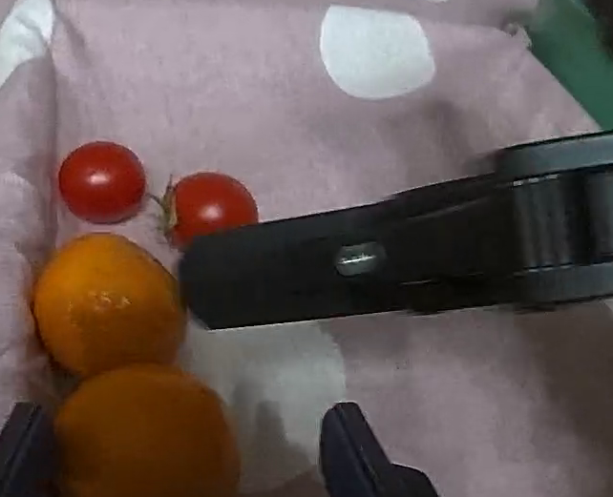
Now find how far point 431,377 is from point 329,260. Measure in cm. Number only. 11.6
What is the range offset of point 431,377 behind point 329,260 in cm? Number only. 10.1
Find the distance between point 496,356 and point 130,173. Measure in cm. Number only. 14.7
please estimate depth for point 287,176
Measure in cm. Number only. 23.8
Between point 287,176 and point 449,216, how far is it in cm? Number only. 16.0
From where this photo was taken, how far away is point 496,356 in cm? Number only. 20.9
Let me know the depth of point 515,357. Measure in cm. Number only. 21.1
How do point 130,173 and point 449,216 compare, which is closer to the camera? point 449,216
